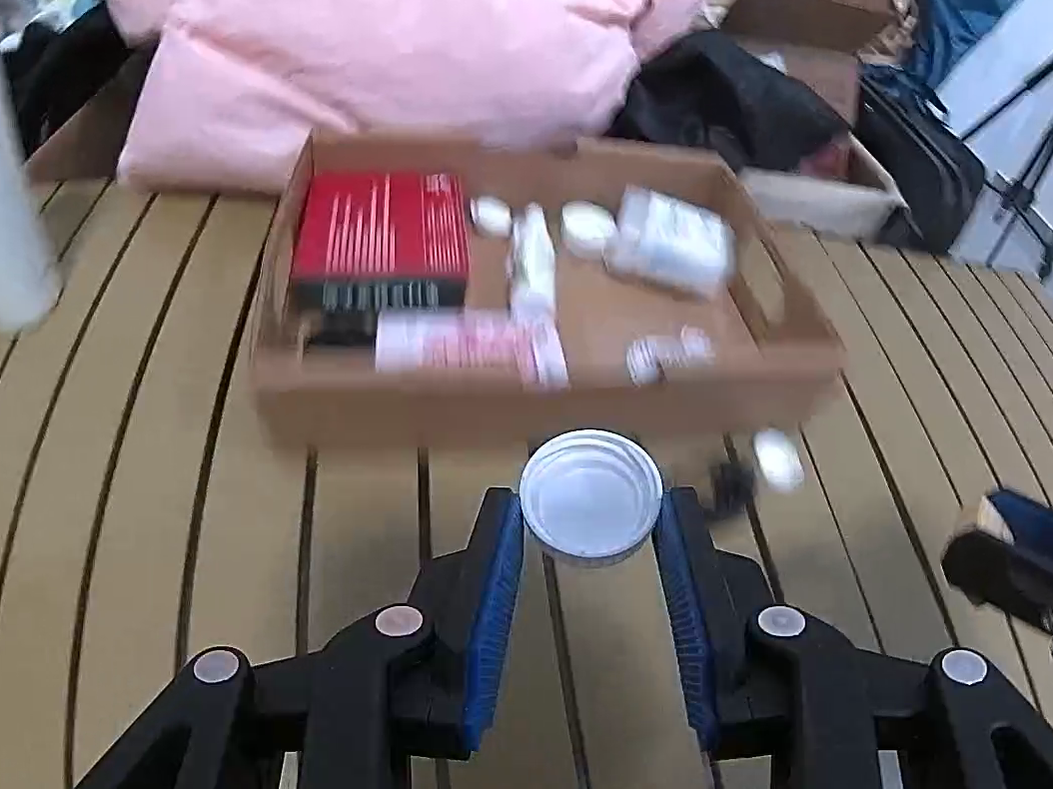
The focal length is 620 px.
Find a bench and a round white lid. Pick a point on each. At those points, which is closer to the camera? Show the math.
Bench: pixel (92, 462), depth ≈ 24.2 cm
Round white lid: pixel (589, 500), depth ≈ 12.0 cm
Depths: 12.0 < 24.2
Answer: round white lid
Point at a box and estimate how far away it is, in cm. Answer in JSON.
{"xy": [551, 393], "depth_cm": 27.1}
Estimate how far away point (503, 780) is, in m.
0.20
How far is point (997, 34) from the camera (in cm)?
94.2
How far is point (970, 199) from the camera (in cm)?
57.0
